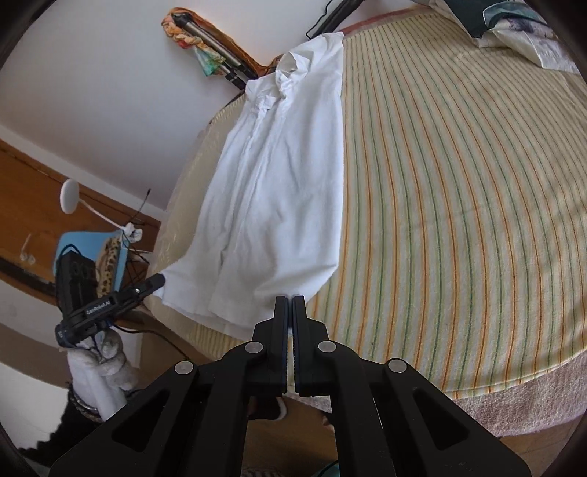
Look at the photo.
Which object, pixel (118, 302) or pixel (358, 248), has more distance to the camera?
Answer:
pixel (118, 302)
What's the z-distance of pixel (424, 221) from the camera, in millimetres? Digits only.
Answer:
122
For this image, determine the depth of pixel (138, 170). [millimetres] Digits only.
Answer:
1092
Which is nearer to the camera, would you say: pixel (356, 319) or pixel (389, 98)?
Answer:
pixel (356, 319)
What distance is pixel (414, 200) from the camera at, in millimetres? Digits only.
Answer:
131
